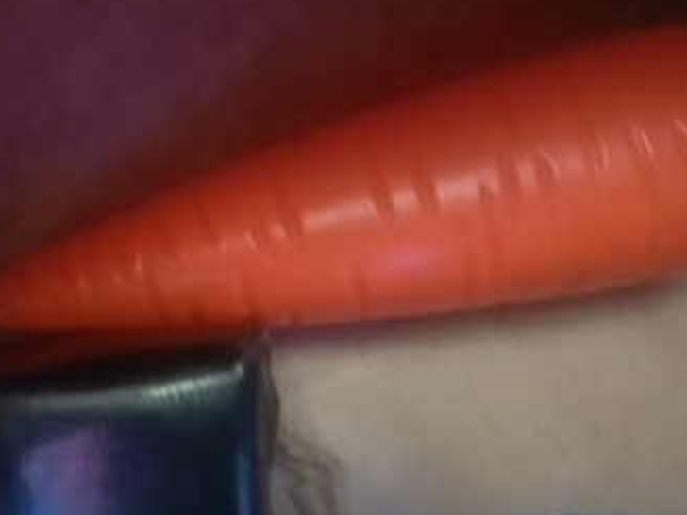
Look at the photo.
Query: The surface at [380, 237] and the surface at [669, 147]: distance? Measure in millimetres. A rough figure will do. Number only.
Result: 33
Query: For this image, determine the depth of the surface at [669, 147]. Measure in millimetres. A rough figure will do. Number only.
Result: 83
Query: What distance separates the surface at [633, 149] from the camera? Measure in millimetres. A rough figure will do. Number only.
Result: 83
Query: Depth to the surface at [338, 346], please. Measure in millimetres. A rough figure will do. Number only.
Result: 97
